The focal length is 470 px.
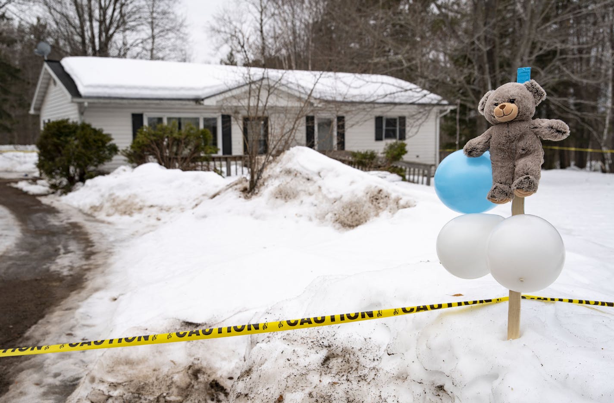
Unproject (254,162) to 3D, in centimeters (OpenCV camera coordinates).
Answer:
(-105, -78, 946)

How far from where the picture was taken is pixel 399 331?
2.91 m

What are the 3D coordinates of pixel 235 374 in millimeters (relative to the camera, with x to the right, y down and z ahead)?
(-544, 1314, 3566)

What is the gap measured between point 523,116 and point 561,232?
19.0 ft

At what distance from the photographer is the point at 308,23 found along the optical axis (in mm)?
25375

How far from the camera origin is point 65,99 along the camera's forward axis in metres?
19.4

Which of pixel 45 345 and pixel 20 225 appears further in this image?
pixel 20 225

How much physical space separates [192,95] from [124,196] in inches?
302

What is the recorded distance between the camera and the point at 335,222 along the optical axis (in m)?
7.44

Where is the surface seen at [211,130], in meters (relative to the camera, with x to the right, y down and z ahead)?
(-3.96, -2.92, 19.42)

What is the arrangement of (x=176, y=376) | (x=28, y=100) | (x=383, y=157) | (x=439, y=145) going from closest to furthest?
(x=176, y=376)
(x=383, y=157)
(x=439, y=145)
(x=28, y=100)

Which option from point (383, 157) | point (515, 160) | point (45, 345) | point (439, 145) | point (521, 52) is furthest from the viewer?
point (439, 145)

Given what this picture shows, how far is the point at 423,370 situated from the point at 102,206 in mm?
10653

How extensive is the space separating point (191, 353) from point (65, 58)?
20.6 metres

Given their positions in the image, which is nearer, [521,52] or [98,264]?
[98,264]

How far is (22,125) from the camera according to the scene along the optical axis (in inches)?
1657

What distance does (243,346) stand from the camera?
3857mm

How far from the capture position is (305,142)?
1708 centimetres

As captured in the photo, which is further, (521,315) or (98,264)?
(98,264)

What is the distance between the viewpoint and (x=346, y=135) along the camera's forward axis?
68.8 feet

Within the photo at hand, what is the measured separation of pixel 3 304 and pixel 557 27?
17.7m

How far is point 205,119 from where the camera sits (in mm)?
19219

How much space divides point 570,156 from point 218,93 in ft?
61.3
